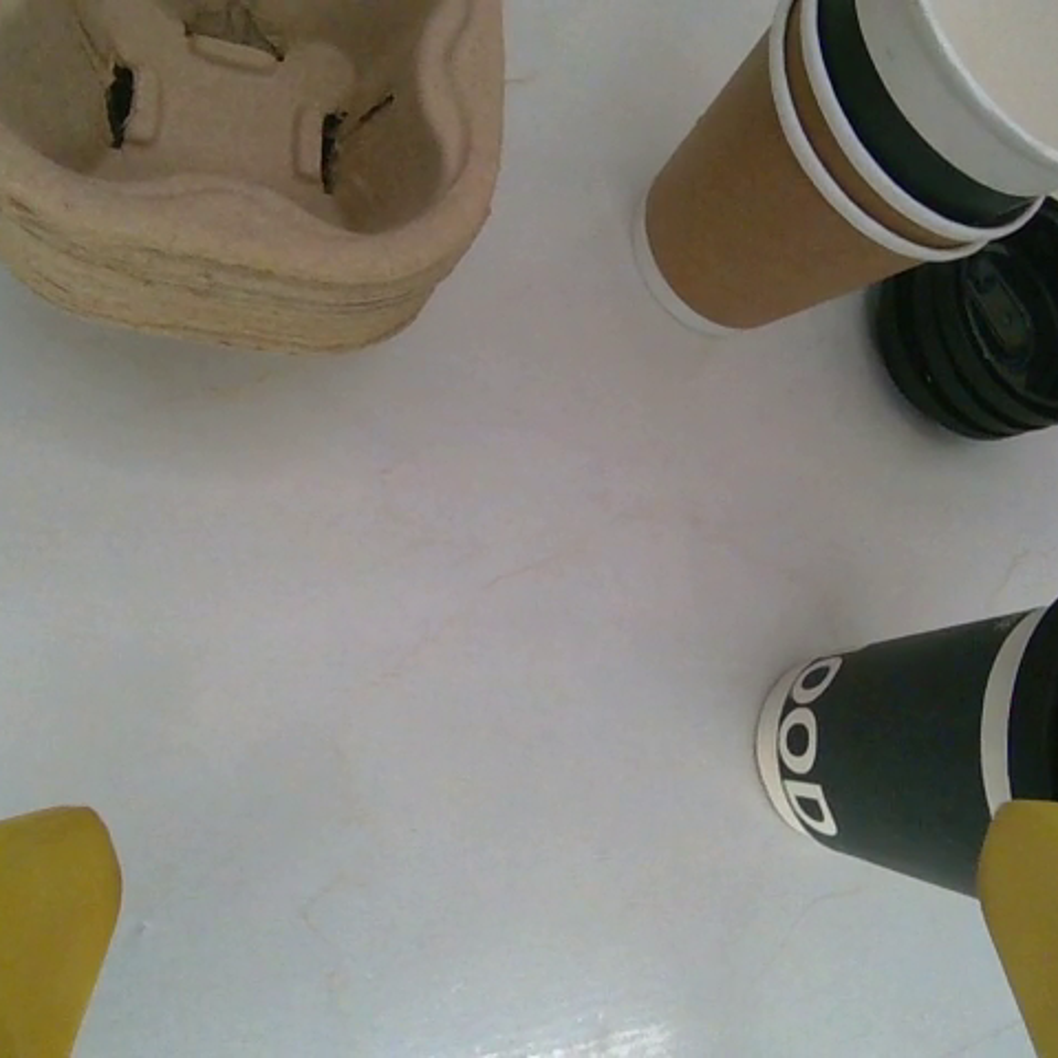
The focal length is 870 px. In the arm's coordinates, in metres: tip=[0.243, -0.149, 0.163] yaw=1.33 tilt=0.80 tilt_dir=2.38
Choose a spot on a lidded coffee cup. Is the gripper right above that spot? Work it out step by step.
Lidded coffee cup: pixel (907, 750)
Going straight down, the gripper lands at: (288, 778)
Gap right in the image ≈ 0.139 m
Gap up in the image ≈ 0.005 m
Image right, in the arm's axes = (cos(yaw), sin(yaw)) = (cos(1.33), sin(1.33)) = (0.238, 0.971)
Image up, in the arm's axes = (-sin(yaw), cos(yaw)) = (-0.971, 0.238)
Move = gap right × image right + gap up × image up = 0.139 × (0.238, 0.971) + 0.005 × (-0.971, 0.238) = (0.028, 0.136) m
Target = tip + move = (0.243, -0.149) + (0.028, 0.136) = (0.271, -0.013) m
Length of the move = √(0.028² + 0.136²) = 0.139 m
Lined up (within 0.02 m)? 0.139 ≥ 0.02, so no
